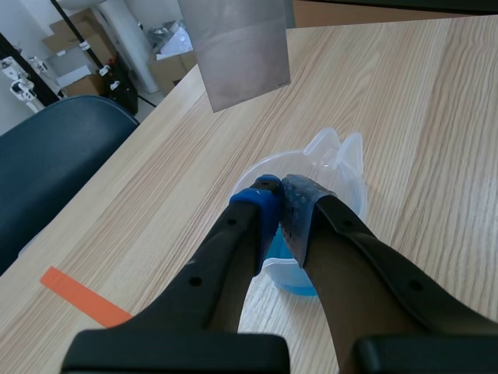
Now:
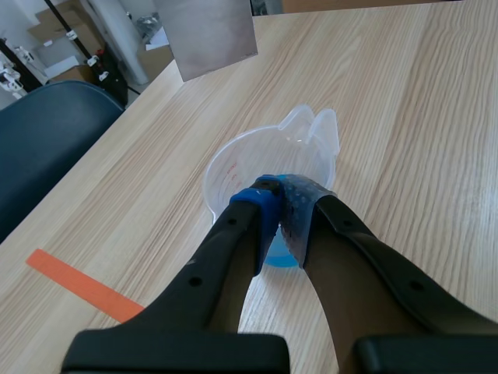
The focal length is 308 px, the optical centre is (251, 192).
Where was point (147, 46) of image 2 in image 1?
[157, 55]
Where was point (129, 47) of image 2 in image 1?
[140, 56]
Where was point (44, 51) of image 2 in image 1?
[57, 61]
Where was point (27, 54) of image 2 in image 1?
[41, 64]
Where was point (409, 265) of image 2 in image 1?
on the gripper
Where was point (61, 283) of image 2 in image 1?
[76, 304]
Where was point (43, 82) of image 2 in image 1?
[56, 92]
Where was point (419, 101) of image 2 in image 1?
[444, 120]
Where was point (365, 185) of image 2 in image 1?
[390, 208]
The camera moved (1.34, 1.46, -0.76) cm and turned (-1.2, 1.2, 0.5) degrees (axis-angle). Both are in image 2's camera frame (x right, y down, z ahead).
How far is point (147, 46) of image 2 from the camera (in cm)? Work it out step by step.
In image 1: (157, 55)
Lens distortion: small
Without the rotation = (157, 55) rotated by (1.2, -1.2, -0.5) degrees = (148, 47)
Shift in x = 148 − 147 = 1 px, too small to triangulate
Estimated depth ≈ 195.7 cm
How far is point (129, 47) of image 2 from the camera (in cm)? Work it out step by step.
In image 1: (140, 56)
Lens distortion: small
Without the rotation = (140, 56) rotated by (1.2, -1.2, -0.5) degrees = (130, 48)
Shift in x = 130 − 129 = 1 px, too small to triangulate
Estimated depth ≈ 202.1 cm
